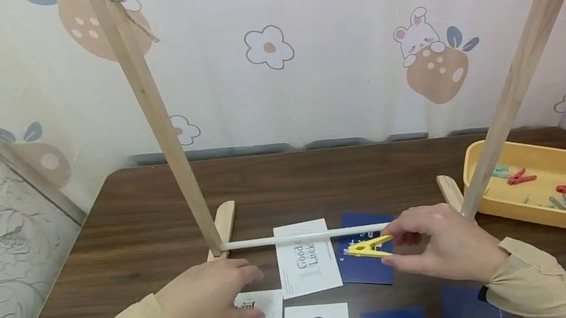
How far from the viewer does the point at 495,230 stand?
58.1 centimetres

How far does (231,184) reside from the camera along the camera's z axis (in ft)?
2.528

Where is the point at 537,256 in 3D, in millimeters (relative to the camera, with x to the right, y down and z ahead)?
(253, 109, 328)

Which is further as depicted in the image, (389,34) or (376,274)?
(389,34)

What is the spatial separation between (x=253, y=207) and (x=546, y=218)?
1.727 ft

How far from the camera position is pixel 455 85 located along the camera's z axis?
67.8 cm

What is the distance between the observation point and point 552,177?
0.626m

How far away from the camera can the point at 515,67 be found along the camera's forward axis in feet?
1.154

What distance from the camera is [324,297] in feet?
1.805

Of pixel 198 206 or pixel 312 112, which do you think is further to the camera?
pixel 312 112

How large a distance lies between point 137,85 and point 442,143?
630 mm

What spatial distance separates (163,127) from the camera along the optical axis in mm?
444

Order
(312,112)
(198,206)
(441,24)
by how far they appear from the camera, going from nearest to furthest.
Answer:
(198,206) → (441,24) → (312,112)

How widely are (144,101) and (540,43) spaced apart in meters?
0.394

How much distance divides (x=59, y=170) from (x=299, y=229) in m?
0.422

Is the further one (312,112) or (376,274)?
(312,112)

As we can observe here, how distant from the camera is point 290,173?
0.759 metres

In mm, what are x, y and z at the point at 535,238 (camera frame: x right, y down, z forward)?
(417, 147, 547)

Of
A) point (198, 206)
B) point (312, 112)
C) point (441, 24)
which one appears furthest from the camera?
point (312, 112)

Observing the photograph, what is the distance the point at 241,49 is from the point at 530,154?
588mm

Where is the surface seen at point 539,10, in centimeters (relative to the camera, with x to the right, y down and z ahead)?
(23.1, -15.1, 30.1)

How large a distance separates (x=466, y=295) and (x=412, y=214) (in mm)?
232

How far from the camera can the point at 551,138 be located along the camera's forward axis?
0.754 m
